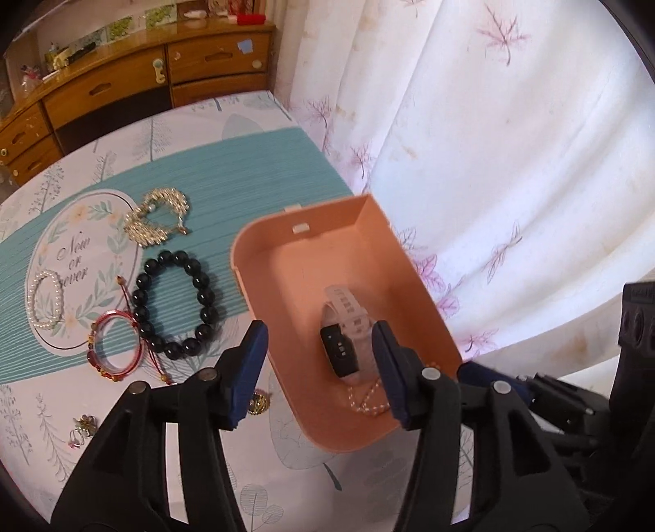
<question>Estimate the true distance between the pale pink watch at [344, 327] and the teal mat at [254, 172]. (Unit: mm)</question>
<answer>211 mm</answer>
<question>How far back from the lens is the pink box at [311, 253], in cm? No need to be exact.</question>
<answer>23 cm</answer>
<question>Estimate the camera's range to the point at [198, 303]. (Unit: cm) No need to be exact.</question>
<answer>19 cm</answer>
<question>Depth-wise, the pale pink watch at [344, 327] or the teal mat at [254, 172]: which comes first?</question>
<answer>The pale pink watch</answer>
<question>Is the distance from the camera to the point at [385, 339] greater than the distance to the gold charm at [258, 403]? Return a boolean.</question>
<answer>False</answer>
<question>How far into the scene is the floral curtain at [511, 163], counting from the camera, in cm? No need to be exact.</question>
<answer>21 cm</answer>
